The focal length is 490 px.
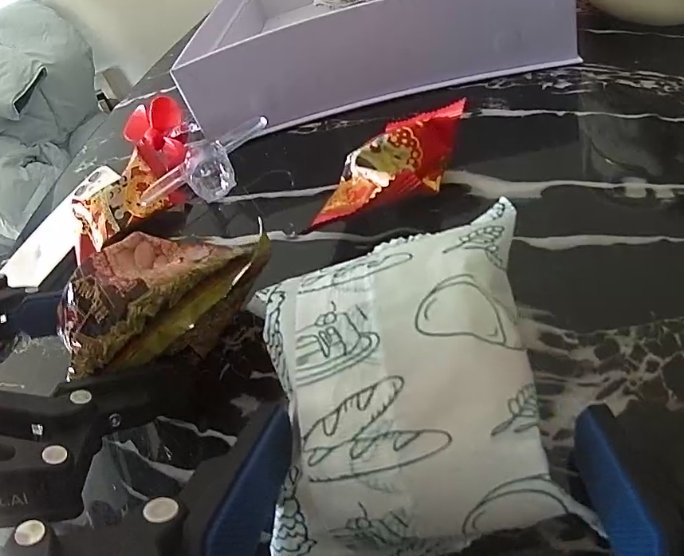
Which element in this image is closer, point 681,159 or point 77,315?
point 77,315

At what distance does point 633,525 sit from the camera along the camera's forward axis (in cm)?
6.6

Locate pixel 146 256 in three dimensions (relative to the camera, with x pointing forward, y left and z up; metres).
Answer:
(0.161, 0.069, 0.007)

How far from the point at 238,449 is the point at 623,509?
0.076 metres

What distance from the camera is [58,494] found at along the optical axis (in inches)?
3.90

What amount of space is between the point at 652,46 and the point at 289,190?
0.752 ft

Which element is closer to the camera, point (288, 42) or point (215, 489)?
point (215, 489)

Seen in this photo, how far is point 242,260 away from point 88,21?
0.959 metres

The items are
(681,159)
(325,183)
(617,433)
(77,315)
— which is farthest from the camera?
(325,183)

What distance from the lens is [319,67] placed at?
245 mm

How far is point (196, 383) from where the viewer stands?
7.16 inches

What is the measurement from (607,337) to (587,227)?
4.8 cm

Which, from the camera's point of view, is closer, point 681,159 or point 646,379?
point 646,379

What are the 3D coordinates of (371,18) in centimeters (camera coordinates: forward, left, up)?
(22.3, -1.0, 13.0)

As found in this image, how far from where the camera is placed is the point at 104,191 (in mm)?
247

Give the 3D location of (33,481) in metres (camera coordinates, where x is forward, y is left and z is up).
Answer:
(0.095, 0.078, -0.048)

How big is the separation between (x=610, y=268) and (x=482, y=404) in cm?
9.1

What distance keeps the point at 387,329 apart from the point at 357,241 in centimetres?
9.3

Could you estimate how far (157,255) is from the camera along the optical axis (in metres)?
0.162

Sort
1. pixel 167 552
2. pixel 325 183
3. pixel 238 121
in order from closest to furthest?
pixel 167 552 → pixel 325 183 → pixel 238 121

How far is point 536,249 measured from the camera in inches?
6.58

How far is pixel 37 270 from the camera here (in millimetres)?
272

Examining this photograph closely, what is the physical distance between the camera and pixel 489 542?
11.4 centimetres
